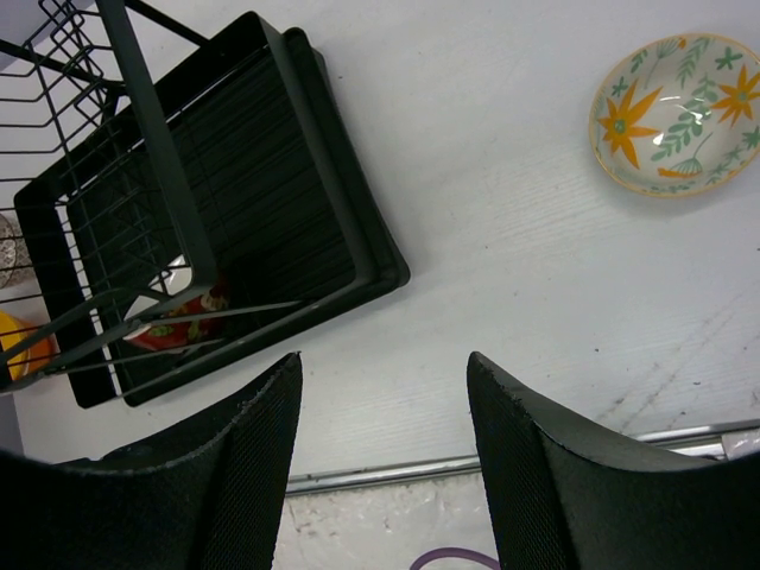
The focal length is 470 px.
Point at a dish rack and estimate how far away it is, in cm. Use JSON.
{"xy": [220, 169], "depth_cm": 54.9}
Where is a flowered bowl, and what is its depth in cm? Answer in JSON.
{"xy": [673, 125], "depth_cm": 38.4}
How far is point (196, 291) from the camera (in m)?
0.250
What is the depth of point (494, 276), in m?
0.454
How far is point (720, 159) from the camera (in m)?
0.353
